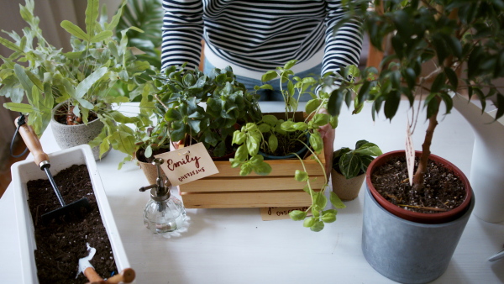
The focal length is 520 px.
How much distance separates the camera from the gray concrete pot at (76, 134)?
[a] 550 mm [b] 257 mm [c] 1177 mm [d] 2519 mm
c

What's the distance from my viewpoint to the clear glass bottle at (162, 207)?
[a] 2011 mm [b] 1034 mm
b

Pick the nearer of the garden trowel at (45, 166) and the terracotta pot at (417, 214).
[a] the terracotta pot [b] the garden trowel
a

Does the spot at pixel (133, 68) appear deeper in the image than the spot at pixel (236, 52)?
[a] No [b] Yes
a

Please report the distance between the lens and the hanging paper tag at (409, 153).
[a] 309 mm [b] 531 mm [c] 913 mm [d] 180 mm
c

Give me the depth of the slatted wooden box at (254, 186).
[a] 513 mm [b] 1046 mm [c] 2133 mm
b

